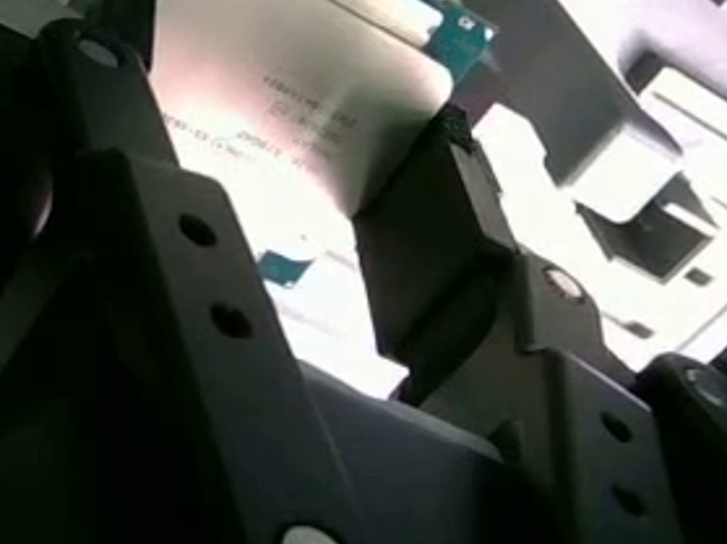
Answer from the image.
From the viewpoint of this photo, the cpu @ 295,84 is 6 inches away.
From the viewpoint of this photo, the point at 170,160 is 4 inches away.
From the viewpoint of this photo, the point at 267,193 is 6 inches away.
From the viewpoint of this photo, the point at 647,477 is 4 inches away.
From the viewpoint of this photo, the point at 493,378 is 5 inches away.
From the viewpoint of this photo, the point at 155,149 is 4 inches away.
